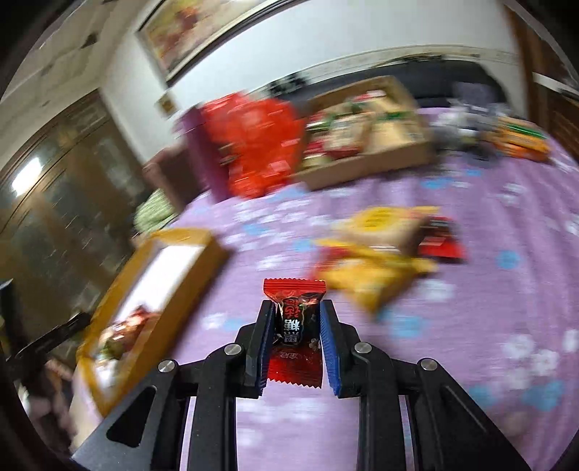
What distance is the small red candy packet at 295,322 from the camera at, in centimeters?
11.0
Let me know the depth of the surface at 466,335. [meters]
0.119
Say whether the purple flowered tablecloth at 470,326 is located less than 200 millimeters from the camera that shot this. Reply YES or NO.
YES
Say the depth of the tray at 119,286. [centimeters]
33.5
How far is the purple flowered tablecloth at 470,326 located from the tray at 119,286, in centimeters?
52.7
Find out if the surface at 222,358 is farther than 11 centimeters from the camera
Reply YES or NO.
NO
